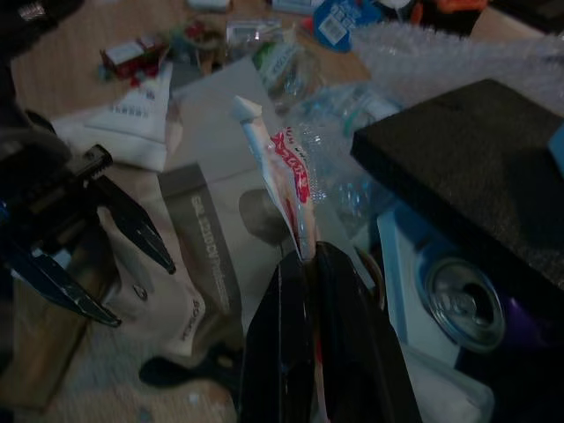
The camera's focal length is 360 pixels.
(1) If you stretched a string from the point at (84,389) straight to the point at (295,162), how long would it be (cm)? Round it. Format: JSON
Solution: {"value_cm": 23}
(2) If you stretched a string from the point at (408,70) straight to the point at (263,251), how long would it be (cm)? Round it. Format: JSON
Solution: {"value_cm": 19}
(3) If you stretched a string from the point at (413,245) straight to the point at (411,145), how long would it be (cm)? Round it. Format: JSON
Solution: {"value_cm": 7}
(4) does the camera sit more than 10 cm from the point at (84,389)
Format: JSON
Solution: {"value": true}
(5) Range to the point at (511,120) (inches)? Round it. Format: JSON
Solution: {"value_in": 8}
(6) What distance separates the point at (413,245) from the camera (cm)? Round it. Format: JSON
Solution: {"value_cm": 22}
